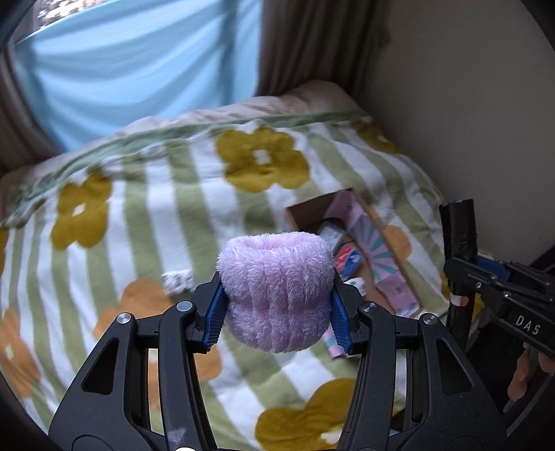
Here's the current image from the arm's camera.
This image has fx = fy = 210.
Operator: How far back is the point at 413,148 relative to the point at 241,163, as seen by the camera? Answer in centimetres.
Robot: 22.6 centimetres
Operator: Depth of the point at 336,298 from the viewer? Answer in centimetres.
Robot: 8.8 centimetres
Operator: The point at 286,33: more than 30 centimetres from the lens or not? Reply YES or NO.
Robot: YES
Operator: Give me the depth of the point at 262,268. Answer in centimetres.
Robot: 9.1 centimetres
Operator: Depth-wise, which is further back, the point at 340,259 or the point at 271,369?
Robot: the point at 340,259
